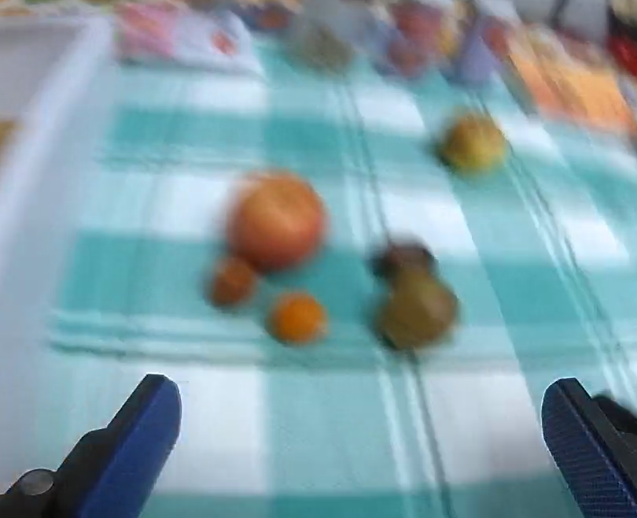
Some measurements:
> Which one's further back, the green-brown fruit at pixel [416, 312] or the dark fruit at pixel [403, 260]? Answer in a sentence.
Between the green-brown fruit at pixel [416, 312] and the dark fruit at pixel [403, 260], the greater distance from the camera belongs to the dark fruit.
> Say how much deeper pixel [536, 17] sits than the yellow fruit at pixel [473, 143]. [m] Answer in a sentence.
From the viewpoint, pixel [536, 17] is farther than the yellow fruit at pixel [473, 143] by approximately 0.82 m.
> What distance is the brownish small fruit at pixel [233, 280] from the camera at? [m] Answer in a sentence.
The brownish small fruit at pixel [233, 280] has a depth from the camera of 0.29 m.
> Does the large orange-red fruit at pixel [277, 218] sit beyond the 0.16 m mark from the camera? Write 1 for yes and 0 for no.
1
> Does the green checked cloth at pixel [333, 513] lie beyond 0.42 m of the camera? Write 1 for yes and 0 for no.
0
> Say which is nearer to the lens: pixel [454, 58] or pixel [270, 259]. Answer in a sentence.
In the comparison between pixel [454, 58] and pixel [270, 259], the closer to the camera is pixel [270, 259].
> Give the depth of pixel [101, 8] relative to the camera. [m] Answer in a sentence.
Pixel [101, 8] sits 0.79 m from the camera.
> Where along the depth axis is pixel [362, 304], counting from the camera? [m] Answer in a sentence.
The range from the camera to pixel [362, 304] is 0.32 m.
